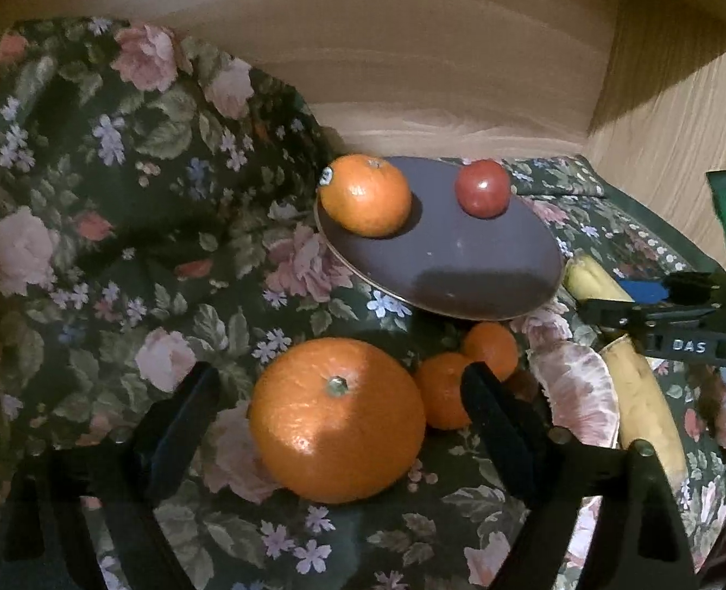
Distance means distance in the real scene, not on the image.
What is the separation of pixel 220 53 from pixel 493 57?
28.7 centimetres

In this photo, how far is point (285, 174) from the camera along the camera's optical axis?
245 millimetres

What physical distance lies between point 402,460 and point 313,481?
0.025m

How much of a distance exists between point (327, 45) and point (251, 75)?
9.7cm

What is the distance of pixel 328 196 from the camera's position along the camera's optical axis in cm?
20.8

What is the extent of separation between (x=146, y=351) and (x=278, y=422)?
114mm

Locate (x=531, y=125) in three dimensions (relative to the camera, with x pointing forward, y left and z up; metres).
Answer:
(0.363, -0.229, 0.219)

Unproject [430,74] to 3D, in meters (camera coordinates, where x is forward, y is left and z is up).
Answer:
(0.282, -0.073, 0.221)

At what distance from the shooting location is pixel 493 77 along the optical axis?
0.298 metres

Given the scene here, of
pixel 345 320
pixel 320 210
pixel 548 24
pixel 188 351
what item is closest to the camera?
pixel 188 351

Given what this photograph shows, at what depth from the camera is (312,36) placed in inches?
8.81

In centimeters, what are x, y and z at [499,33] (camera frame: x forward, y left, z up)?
(25.8, -15.5, 27.7)

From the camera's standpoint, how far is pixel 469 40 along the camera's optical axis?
0.851 feet

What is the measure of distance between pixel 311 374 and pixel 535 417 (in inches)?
2.50

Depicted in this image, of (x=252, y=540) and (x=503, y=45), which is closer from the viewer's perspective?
(x=252, y=540)

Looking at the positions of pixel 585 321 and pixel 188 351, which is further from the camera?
pixel 585 321

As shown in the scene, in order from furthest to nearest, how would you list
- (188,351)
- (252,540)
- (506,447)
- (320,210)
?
(320,210) → (188,351) → (252,540) → (506,447)

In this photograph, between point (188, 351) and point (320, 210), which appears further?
point (320, 210)

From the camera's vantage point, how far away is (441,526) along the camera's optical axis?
115mm

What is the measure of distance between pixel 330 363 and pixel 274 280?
0.118m

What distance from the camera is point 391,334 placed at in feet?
0.611

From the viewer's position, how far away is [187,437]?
0.240 feet

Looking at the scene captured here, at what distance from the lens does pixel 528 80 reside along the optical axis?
309 mm
